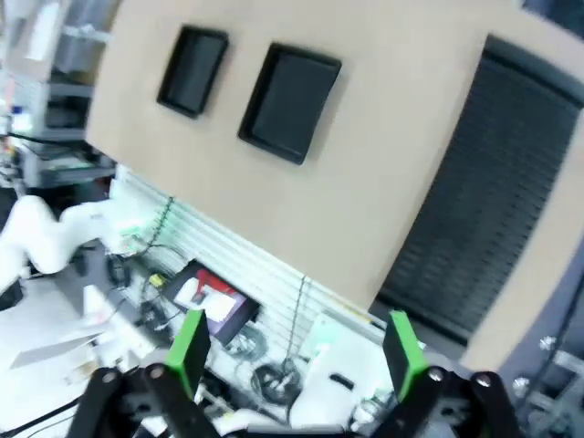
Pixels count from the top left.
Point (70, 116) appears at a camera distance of 191.8 cm.
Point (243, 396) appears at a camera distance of 92.9 cm.
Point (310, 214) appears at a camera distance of 57.4 cm.
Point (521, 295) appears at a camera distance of 42.7 cm.
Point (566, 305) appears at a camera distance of 105.8 cm.
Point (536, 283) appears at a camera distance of 41.4 cm.
